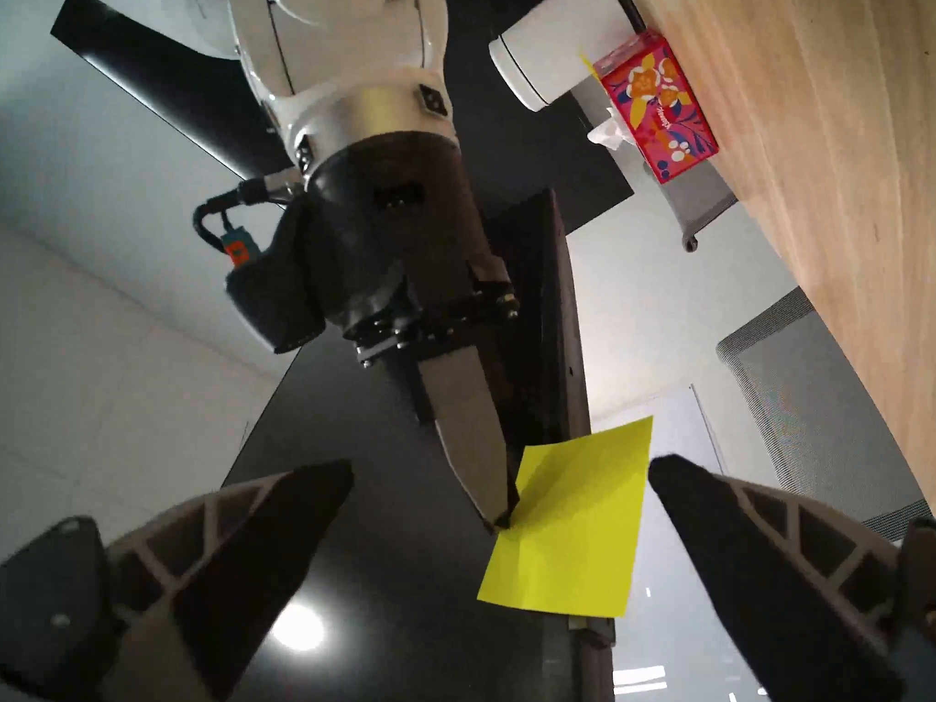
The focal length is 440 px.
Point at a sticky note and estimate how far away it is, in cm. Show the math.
Pixel: (574, 529)
Opposite edges: (549, 612), (600, 431)
Span in pixels = √((600 − 549)² + (612 − 431)²) = 188 px
Physical span ≈ 7.5 cm
Distance from the camera = focal length × physical span ÷ span in pixels = 440 × 7.5 ÷ 188 = 17.6 cm
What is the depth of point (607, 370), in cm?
253.3
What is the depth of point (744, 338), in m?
0.84
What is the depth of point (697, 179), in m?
1.00
